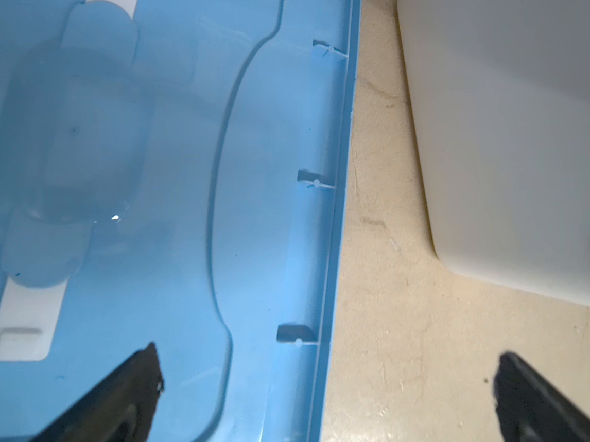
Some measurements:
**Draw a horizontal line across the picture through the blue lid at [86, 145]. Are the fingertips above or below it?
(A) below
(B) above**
(A)

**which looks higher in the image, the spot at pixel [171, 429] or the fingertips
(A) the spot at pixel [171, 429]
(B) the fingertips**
(B)

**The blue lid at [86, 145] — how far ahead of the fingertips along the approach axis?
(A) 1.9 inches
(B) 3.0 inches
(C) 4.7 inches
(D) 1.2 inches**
(B)

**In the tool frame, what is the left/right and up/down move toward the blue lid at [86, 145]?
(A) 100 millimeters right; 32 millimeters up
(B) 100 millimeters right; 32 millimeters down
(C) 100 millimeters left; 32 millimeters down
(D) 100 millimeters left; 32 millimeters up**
(D)

